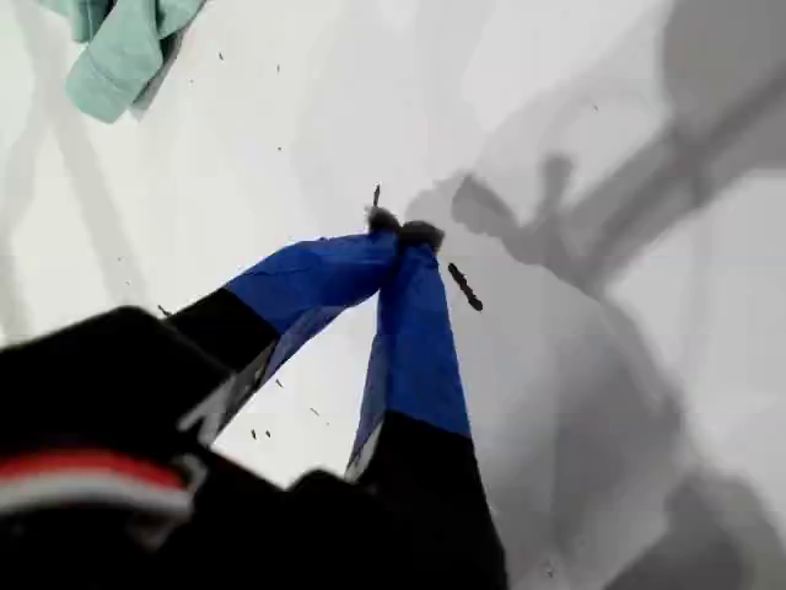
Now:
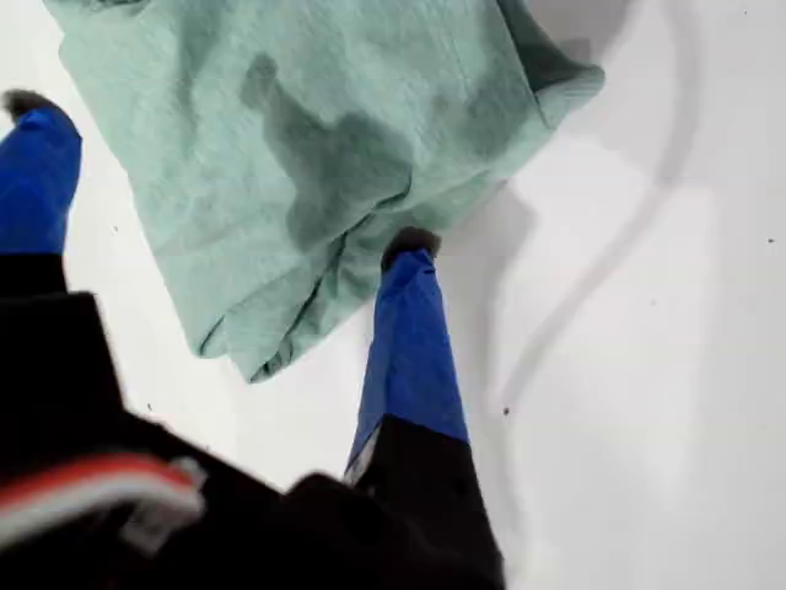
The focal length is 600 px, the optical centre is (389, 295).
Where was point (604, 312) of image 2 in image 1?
out of view
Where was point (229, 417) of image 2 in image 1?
[260, 122]
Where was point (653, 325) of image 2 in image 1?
out of view
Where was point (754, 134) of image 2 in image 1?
out of view
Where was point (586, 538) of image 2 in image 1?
out of view
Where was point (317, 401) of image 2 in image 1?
[356, 28]
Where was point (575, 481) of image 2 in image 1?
out of view
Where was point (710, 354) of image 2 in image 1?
out of view
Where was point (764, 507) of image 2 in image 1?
out of view
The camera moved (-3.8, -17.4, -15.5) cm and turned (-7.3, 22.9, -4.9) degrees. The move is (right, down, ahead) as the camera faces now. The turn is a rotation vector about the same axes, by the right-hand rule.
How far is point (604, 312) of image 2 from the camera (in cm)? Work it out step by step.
Match in image 1: out of view, so can't triangulate
Estimated depth ≈ 26.2 cm
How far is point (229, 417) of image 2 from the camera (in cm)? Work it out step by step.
Match in image 1: (260, 122)
Lens distortion: small
With the camera's turn undone = (260, 122) rotated by (7.3, -22.9, 4.9) degrees = (-23, -34)
Parallax in y = -34 - 417 = -451 px
Pixels from centre = -34 - 295 = -329 px
Depth = (focal length × move down - pixels from centre × move ahead) / parallax = (600 × (-17.4) - (-329) × (-15.5)) / (-451) = (-10440 - 5099.5) / (-451) = -15539.5 / (-451) = 34.5 cm
